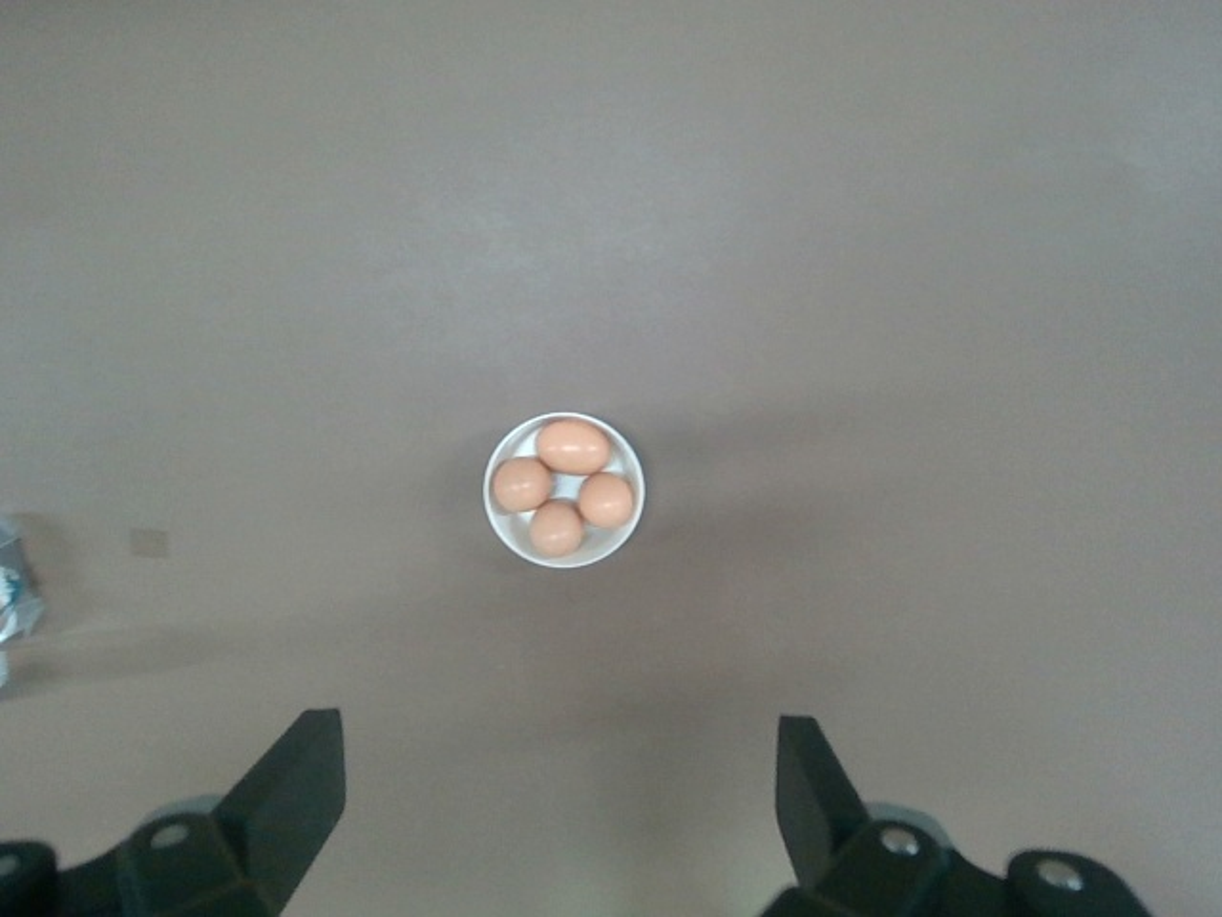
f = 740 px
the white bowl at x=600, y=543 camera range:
56.3 cm.
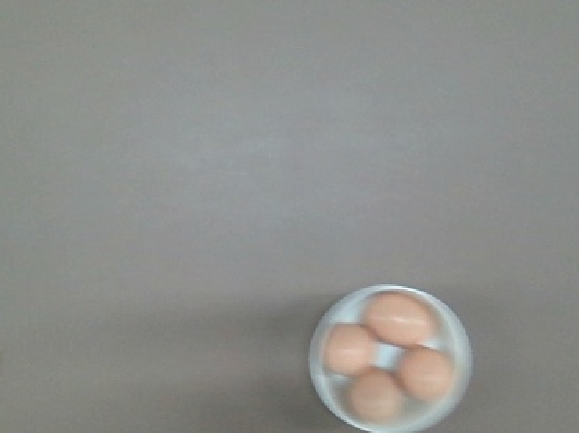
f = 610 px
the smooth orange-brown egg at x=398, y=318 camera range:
47.0 cm.
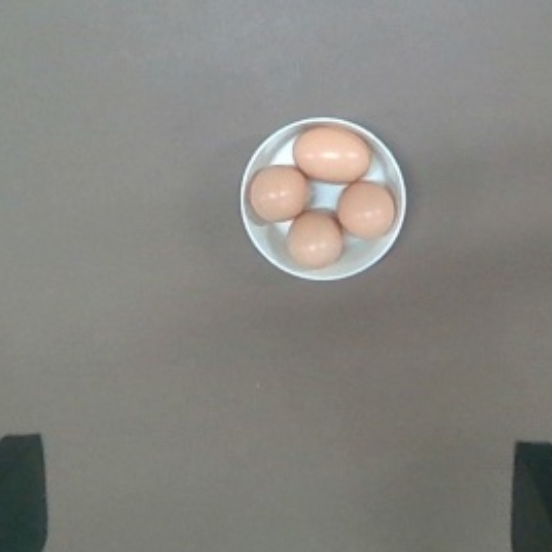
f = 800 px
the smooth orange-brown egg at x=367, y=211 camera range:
56.8 cm.
